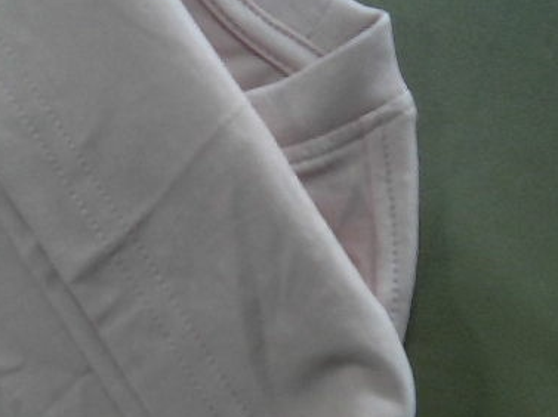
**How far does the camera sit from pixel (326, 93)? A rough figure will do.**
17 cm

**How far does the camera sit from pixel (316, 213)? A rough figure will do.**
16 cm

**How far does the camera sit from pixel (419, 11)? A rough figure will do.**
17 cm

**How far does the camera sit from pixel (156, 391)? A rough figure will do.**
16 cm

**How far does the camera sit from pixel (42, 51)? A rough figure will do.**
17 cm

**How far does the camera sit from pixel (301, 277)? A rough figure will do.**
15 cm

